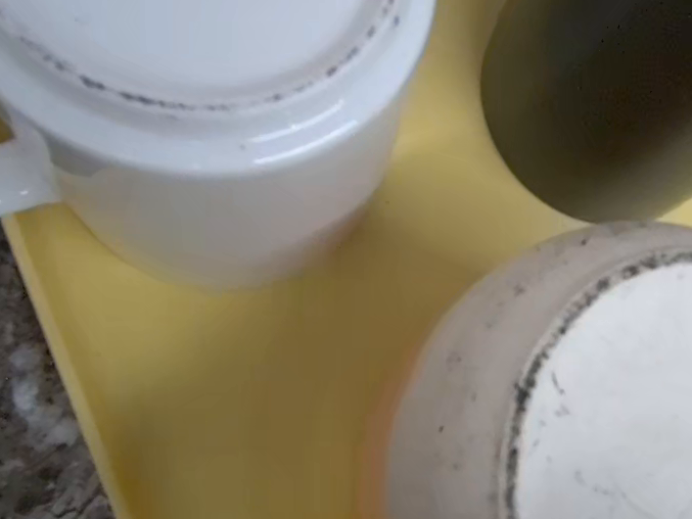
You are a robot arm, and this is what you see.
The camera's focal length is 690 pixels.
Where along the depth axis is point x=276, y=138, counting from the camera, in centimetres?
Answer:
12 centimetres
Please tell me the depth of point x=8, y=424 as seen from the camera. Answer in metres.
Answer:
0.18 metres
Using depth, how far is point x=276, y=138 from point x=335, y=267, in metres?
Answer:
0.08 metres
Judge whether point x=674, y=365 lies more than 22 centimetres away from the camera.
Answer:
no
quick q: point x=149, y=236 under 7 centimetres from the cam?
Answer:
no
